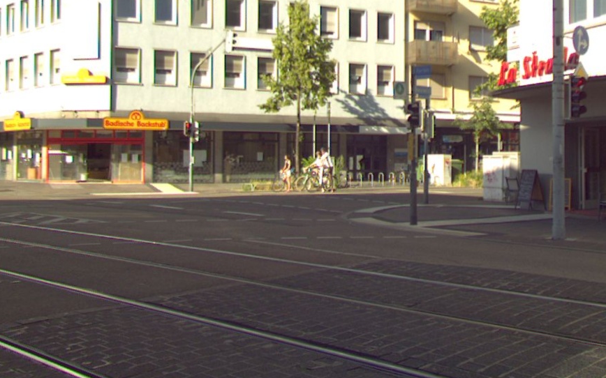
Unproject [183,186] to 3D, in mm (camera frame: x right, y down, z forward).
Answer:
(-5943, -151, 35614)

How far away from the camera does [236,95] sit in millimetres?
36974

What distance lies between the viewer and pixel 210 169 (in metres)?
36.9

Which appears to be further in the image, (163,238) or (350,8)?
(350,8)

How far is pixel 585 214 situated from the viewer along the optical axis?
16.7m

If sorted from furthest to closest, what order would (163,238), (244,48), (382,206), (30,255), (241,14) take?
1. (241,14)
2. (244,48)
3. (382,206)
4. (163,238)
5. (30,255)

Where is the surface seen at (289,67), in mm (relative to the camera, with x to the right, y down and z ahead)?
(-643, -5938, 34782)

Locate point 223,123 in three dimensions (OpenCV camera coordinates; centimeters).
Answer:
(-411, -336, 3678)

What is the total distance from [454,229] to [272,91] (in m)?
21.0

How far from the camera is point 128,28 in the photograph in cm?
3493

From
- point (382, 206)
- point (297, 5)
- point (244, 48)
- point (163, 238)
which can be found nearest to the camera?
point (163, 238)

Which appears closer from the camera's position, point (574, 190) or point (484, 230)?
point (484, 230)

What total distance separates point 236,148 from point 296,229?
3132cm

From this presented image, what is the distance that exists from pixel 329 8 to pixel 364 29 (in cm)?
243

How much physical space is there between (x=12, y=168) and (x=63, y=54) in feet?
26.5

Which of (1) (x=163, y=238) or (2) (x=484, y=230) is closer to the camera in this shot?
(1) (x=163, y=238)

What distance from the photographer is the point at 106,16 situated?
3455cm

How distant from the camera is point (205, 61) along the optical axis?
120ft

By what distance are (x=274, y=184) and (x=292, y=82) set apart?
5.36 metres

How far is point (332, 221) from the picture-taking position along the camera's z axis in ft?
57.6

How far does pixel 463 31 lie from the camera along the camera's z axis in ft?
137

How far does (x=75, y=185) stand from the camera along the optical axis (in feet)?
119

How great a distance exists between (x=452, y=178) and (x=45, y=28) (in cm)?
2257
